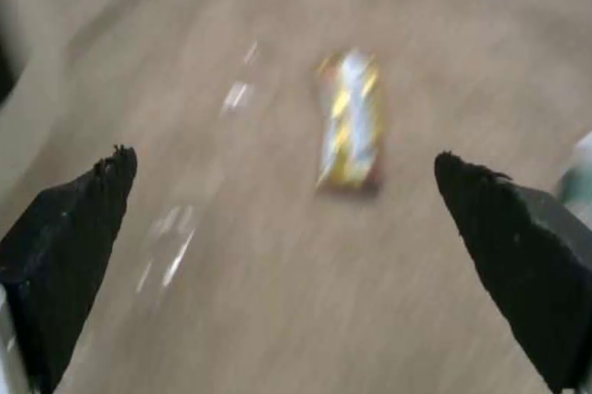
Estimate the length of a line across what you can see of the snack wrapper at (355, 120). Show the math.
Physical span ≈ 8.1 cm
Edges: (323, 120), (383, 120)
Span in pixels = 383 - 323 = 60 px
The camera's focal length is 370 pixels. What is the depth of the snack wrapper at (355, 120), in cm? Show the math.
Distance = focal length · physical span / span in pixels = 370 · 8.1 / 60 = 50.0 cm
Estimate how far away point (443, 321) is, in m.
0.350
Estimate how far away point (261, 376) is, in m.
0.325
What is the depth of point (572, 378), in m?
0.076
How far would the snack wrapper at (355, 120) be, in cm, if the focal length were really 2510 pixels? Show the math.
Distance = focal length · physical span / span in pixels = 2510 · 8.1 / 60 = 338.9 cm
